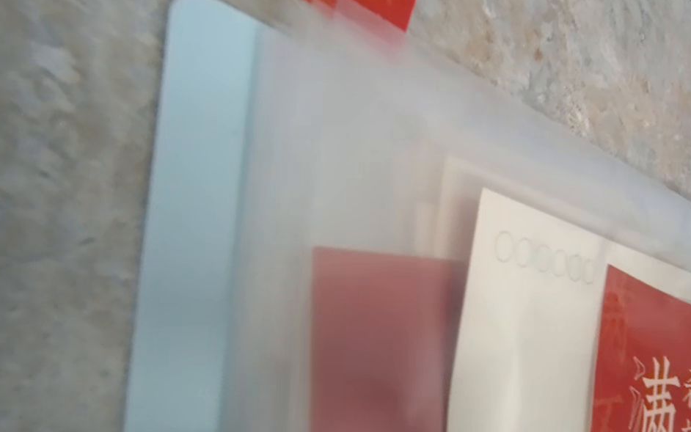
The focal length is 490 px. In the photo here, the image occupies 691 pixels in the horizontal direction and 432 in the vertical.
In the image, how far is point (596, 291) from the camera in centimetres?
14.0

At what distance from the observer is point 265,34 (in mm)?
107

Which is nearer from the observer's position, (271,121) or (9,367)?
(9,367)

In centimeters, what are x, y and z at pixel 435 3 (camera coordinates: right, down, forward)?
(2.6, -5.4, 13.7)

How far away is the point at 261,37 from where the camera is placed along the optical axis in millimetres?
106

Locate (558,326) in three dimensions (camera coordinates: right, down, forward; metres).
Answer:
(0.061, 0.030, 0.129)

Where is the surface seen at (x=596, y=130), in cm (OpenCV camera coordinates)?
(10.0, -3.2, 18.1)

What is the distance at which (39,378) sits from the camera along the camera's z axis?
8.2 centimetres

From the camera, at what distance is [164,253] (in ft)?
0.302

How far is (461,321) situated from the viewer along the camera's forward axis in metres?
0.113

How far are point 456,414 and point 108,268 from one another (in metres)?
0.074

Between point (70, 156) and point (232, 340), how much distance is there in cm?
3.6

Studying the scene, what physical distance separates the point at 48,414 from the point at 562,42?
176mm

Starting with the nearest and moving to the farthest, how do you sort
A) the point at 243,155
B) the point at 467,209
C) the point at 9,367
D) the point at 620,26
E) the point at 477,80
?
the point at 9,367 < the point at 243,155 < the point at 467,209 < the point at 477,80 < the point at 620,26

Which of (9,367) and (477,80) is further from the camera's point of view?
(477,80)

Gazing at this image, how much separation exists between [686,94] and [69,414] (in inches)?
11.80

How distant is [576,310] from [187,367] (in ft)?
0.338

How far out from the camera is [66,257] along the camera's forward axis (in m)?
0.086

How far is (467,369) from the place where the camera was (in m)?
0.113

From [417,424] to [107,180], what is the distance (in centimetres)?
7.1

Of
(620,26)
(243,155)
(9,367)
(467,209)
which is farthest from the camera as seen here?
(620,26)

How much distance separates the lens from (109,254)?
3.48 inches

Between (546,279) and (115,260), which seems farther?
(546,279)
